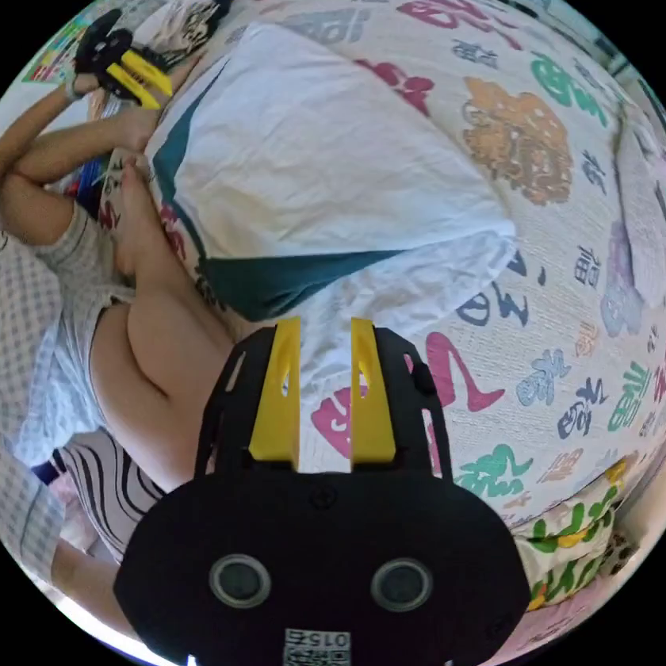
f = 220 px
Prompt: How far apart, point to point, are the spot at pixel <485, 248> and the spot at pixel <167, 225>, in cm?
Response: 47.6 centimetres

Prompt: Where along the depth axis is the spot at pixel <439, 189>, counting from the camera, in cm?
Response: 19.1 centimetres

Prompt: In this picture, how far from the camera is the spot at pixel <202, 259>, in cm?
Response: 28.5 centimetres

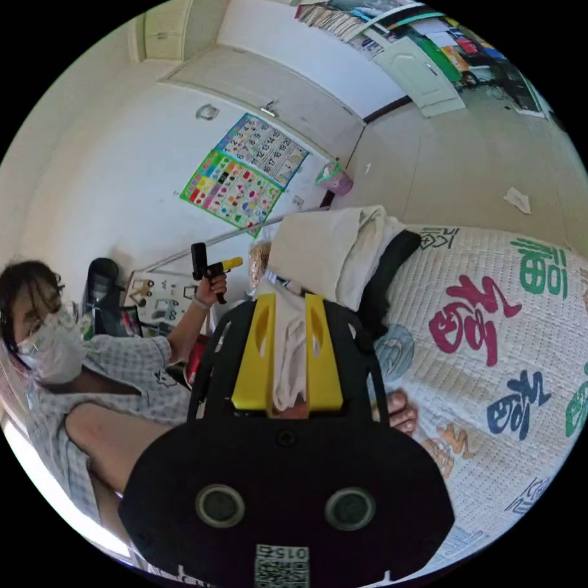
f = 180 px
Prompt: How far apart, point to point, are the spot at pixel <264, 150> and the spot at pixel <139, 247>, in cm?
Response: 130.9 centimetres

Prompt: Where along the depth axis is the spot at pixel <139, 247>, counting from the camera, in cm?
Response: 105.4 centimetres

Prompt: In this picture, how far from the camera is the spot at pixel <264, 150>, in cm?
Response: 127.4 centimetres

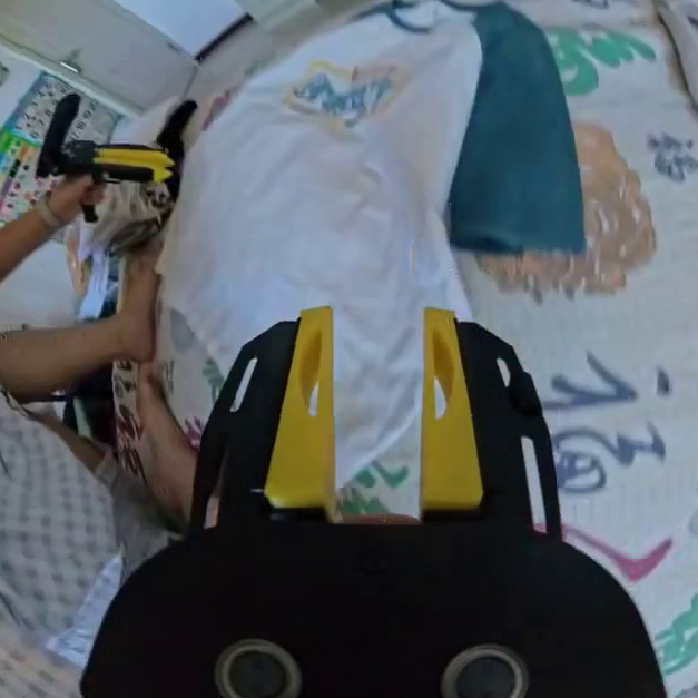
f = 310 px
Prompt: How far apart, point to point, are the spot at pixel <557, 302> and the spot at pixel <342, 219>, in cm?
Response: 23.3 centimetres

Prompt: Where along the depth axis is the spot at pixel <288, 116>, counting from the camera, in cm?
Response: 40.2 centimetres

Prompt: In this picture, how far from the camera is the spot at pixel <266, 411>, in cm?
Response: 8.1 centimetres

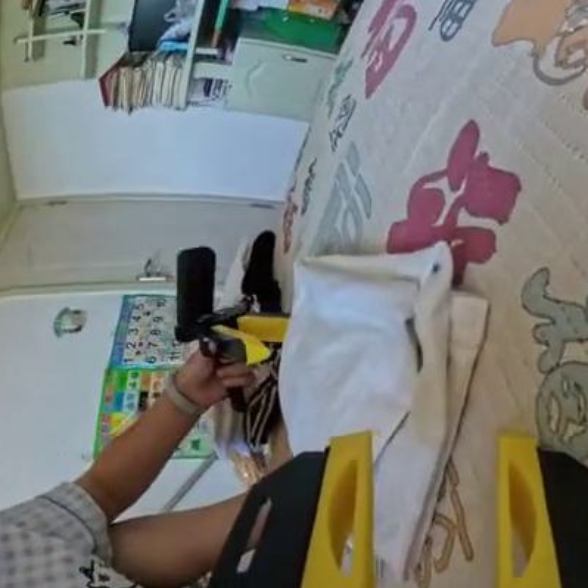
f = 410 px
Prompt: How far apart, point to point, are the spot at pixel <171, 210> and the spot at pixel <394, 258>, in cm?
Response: 317.8 centimetres

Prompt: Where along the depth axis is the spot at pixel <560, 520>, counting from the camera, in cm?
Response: 6.2 centimetres

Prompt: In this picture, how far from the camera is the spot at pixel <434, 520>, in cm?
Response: 18.2 centimetres

